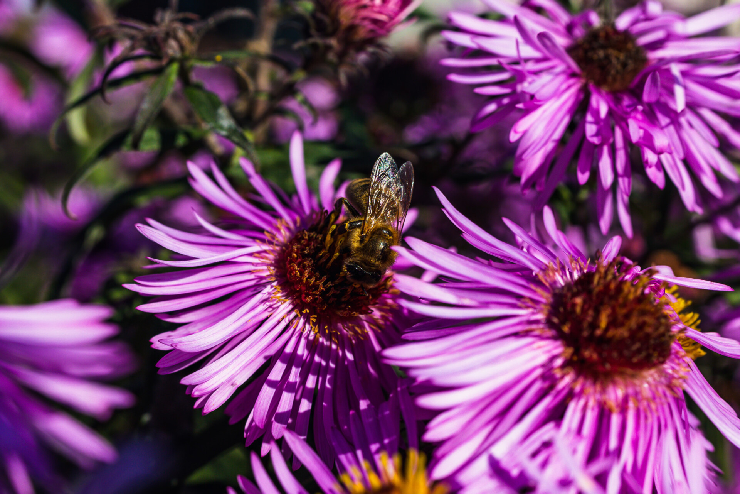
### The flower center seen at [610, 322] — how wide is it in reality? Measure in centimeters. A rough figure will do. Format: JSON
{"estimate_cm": 1}

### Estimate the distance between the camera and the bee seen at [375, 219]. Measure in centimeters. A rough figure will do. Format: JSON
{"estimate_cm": 8}

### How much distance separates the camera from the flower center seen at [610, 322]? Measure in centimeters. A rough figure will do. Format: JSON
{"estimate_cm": 7}

